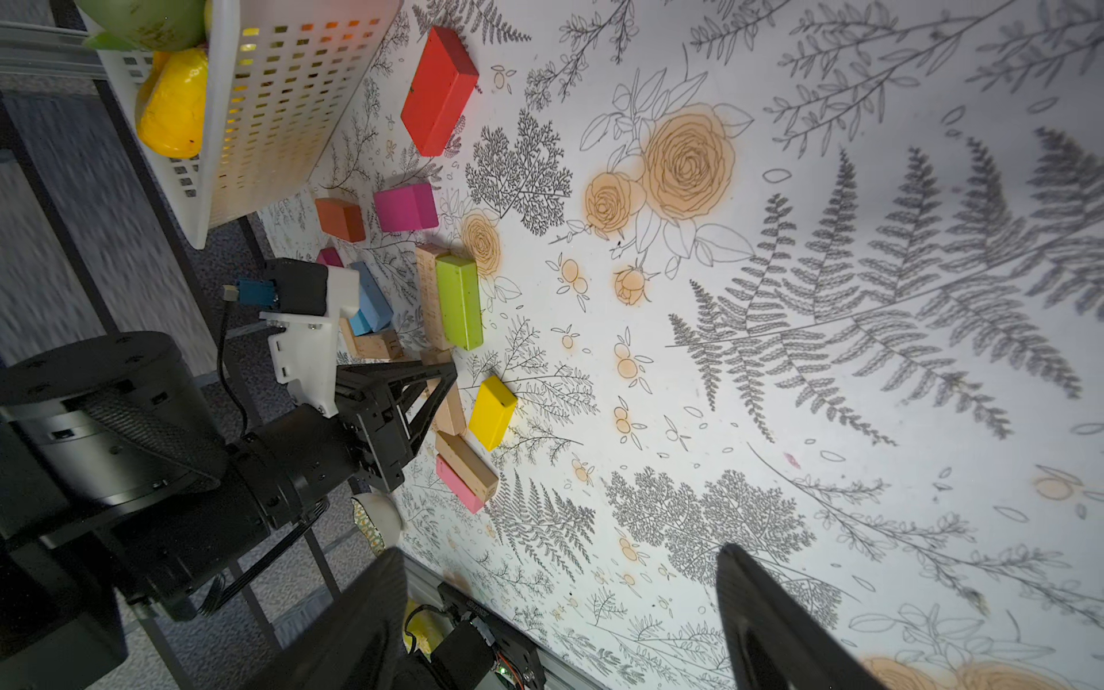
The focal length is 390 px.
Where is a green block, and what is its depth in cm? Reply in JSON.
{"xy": [457, 276], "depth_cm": 26.8}
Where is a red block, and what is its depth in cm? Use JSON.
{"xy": [446, 75], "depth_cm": 21.4}
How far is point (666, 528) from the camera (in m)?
0.239
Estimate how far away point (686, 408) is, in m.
0.202
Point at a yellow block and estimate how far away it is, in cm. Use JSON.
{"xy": [496, 403], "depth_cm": 28.8}
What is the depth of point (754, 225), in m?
0.155
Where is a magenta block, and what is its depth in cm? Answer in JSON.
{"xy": [404, 207], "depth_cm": 28.1}
